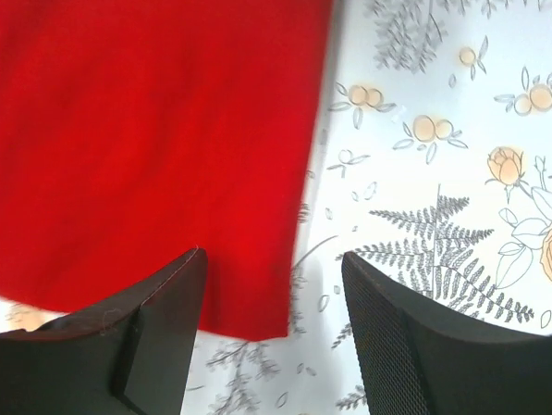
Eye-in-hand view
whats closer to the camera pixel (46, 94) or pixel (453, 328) Pixel (453, 328).
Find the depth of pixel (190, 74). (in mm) ~178 mm.
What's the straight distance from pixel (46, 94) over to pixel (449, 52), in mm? ~203 mm.
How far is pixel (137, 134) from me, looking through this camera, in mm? ~177 mm.
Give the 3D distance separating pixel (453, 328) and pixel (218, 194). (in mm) ~124 mm.
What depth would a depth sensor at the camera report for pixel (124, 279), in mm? ~173 mm.
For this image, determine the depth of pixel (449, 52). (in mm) ~183 mm.
